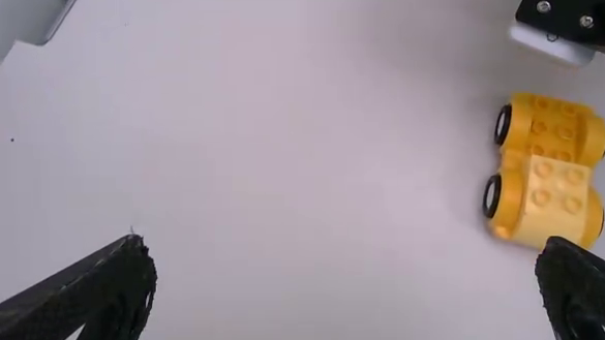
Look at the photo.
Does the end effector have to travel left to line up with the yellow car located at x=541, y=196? no
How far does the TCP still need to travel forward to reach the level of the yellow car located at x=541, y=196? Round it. 0.11 metres
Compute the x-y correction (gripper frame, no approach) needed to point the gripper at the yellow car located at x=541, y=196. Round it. 0.11 metres right; 0.07 metres down
